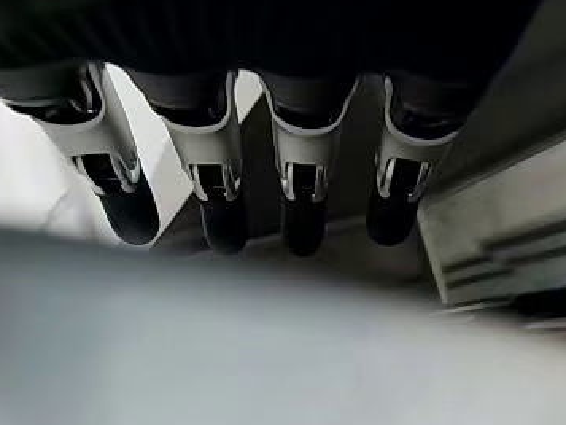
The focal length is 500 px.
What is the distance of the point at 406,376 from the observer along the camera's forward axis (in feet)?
0.31

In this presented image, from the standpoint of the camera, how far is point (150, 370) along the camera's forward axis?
98 millimetres

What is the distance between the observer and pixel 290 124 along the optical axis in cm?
8.9

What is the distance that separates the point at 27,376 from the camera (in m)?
0.11

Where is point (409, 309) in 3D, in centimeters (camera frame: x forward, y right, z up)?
(9.2, 2.4, -1.8)

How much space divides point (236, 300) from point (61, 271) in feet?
0.11

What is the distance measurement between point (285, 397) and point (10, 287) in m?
0.06

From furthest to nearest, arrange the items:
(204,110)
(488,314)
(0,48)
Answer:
(488,314)
(204,110)
(0,48)

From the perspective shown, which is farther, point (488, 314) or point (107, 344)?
point (488, 314)

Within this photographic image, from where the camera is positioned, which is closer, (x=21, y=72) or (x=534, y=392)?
(x=21, y=72)

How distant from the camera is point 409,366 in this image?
9.5cm

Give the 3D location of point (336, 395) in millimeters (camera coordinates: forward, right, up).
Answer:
(99, 11, -38)

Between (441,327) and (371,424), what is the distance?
0.088ft

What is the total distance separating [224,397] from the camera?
100mm

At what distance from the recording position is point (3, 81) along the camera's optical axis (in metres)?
0.07

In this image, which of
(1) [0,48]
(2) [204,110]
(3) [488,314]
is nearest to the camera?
(1) [0,48]

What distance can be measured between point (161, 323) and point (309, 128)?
0.147 ft

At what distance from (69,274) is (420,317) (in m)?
0.07

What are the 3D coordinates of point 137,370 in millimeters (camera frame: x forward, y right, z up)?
(98, -29, -31)

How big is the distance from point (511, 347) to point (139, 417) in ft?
0.26

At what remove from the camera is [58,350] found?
0.10 meters

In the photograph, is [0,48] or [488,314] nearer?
[0,48]

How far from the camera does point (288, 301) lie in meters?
0.09
